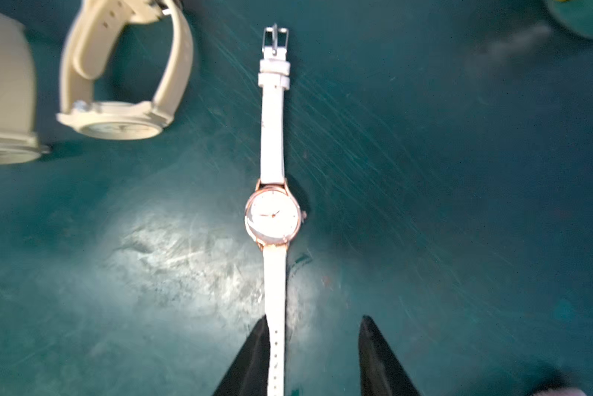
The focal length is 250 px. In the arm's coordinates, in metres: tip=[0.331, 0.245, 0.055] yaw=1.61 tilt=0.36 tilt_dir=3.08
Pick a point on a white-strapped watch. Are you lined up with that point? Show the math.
White-strapped watch: pixel (274, 139)
Spot straight below the gripper: (307, 279)
Offset right in the picture ≈ -0.017 m
Offset up in the picture ≈ 0.074 m
Picture right, in the arm's axes = (cos(yaw), sin(yaw)) = (cos(1.61), sin(1.61)) = (-0.039, 0.999)
Picture up, in the arm's axes = (-sin(yaw), cos(yaw)) = (-0.999, -0.039)
Move = offset right × picture right + offset up × picture up = -0.017 × (-0.039, 0.999) + 0.074 × (-0.999, -0.039) = (-0.073, -0.020) m
Goal = tip + move = (0.331, 0.245) + (-0.073, -0.020) = (0.258, 0.225) m
Distance to move = √((-0.073)² + (-0.020)²) = 0.076 m
Lined up (within 0.02 m)? 0.076 ≥ 0.02, so no
